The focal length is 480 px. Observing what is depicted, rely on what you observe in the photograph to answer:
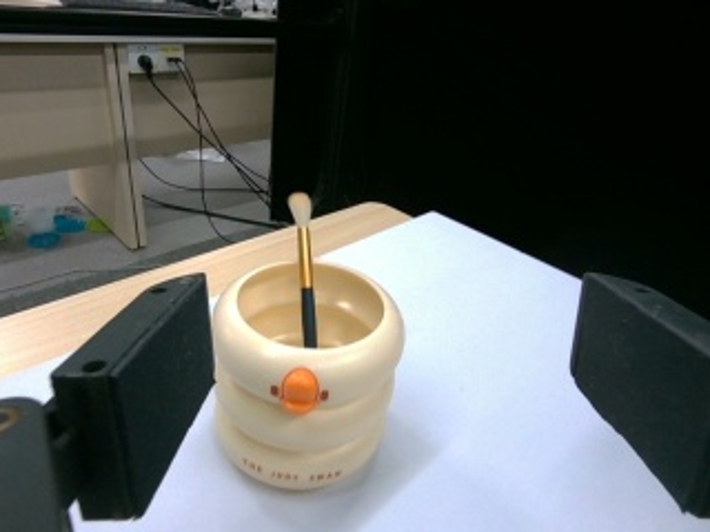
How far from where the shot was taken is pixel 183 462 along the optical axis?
10.82 inches

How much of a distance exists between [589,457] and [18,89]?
1504 mm

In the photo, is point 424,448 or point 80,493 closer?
point 80,493

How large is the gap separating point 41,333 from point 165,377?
37.1cm

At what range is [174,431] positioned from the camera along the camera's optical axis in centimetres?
8.2

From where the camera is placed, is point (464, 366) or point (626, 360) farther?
point (464, 366)

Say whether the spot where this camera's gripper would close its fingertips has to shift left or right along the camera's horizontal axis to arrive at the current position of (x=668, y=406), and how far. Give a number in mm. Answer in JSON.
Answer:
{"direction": "right", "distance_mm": 40}

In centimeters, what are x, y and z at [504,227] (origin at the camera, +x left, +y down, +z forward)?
(-31.4, -8.1, 101.0)

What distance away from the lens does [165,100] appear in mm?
1516

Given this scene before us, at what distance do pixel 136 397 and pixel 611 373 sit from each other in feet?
0.27

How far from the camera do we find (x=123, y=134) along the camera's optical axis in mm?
1470

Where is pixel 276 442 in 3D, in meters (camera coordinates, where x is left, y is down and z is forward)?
(0.039, 0.089, 0.242)

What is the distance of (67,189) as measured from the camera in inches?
79.61

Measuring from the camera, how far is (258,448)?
0.824 feet

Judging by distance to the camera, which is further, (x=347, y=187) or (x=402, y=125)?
(x=347, y=187)

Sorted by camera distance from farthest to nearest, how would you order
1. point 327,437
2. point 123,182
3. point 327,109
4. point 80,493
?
point 123,182 → point 327,109 → point 327,437 → point 80,493

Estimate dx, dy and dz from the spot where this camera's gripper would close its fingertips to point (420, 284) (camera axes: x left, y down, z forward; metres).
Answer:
(-0.054, 0.011, 0.356)

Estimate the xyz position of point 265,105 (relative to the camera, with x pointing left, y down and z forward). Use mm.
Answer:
(330, -593, 1773)

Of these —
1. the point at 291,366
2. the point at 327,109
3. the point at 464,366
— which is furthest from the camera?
the point at 327,109

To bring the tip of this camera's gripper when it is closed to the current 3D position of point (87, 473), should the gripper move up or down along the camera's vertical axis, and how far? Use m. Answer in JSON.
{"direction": "down", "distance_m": 0.021}

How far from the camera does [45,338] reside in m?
0.38

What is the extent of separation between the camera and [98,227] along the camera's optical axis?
5.917ft

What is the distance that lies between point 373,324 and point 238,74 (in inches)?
61.83

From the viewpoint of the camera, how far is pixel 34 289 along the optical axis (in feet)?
4.77

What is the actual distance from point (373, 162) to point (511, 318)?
0.91m

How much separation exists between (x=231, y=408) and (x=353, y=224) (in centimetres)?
37.8

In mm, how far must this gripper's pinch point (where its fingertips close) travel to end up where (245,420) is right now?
162
